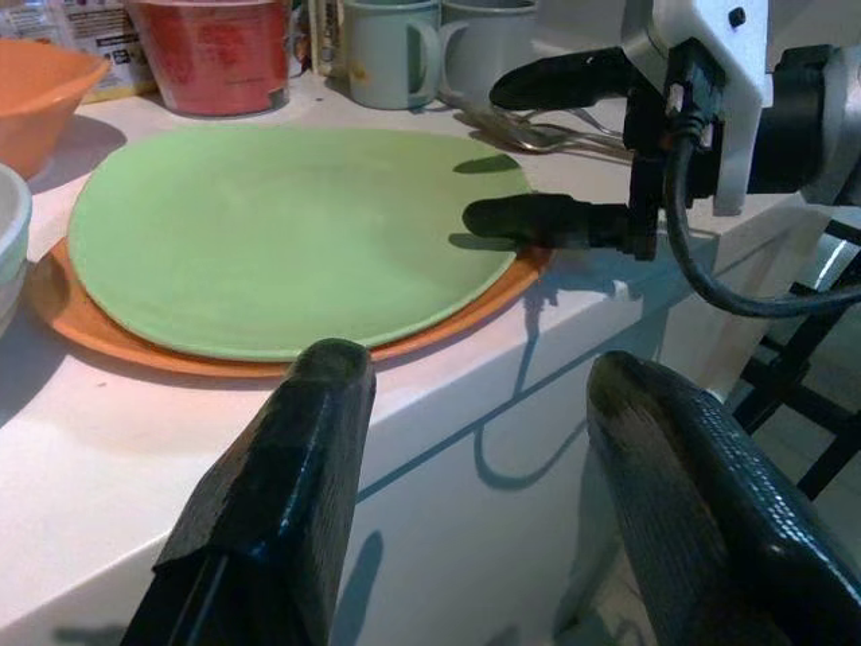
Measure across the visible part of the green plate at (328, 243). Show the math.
Actual span ≈ 20.0 cm
Opposite edges: (69, 243), (513, 243)
Span in the image = 513 − 69 = 444 px
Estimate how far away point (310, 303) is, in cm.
23.9
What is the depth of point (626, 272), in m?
0.284
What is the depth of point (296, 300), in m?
0.240
